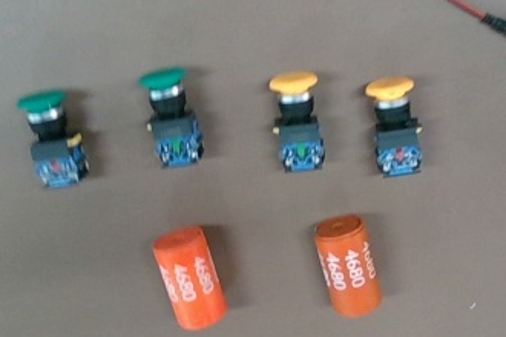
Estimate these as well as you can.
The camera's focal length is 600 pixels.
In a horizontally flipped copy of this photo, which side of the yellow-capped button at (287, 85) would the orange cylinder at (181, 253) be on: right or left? right
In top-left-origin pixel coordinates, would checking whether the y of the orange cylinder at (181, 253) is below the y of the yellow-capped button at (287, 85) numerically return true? no
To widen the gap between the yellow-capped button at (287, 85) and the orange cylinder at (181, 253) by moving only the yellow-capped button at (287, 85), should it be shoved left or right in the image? right
